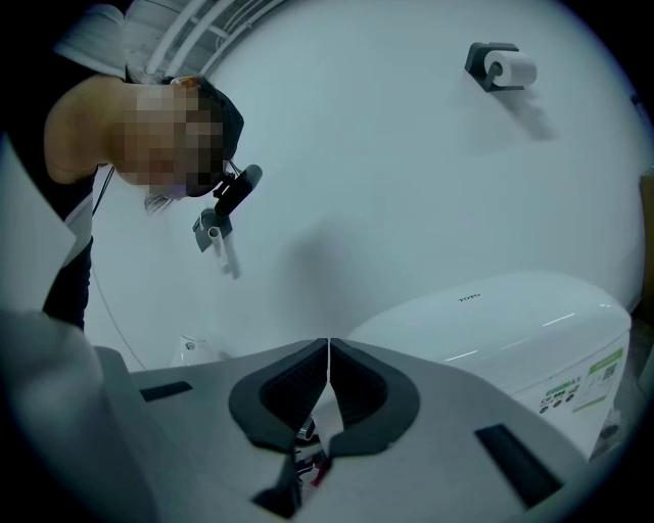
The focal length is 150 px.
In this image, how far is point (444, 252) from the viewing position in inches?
11.65

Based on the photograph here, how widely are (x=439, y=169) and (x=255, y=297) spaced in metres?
0.72

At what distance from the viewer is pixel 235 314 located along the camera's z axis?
0.70m

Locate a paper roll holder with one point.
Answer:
[497, 68]

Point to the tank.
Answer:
[511,317]

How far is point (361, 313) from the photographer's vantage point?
407 mm

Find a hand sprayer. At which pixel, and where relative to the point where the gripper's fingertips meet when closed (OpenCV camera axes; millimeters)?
(221, 221), offset (-447, -226, 447)

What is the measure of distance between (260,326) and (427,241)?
0.70 metres

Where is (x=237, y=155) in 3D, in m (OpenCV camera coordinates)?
(-0.376, -0.436, 0.496)

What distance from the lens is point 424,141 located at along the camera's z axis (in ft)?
0.86

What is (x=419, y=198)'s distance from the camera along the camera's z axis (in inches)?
11.70

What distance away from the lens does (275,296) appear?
1.756 ft

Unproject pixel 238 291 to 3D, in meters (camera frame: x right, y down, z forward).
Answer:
(-0.417, 0.133, 0.636)

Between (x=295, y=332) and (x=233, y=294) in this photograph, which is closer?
(x=295, y=332)

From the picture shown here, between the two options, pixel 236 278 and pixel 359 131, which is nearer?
pixel 359 131

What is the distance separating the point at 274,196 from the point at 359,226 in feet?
0.95

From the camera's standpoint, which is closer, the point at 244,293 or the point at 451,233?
the point at 451,233

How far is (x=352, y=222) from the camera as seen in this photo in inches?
14.62

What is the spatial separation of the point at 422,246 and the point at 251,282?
1.956ft

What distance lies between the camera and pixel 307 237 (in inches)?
17.04
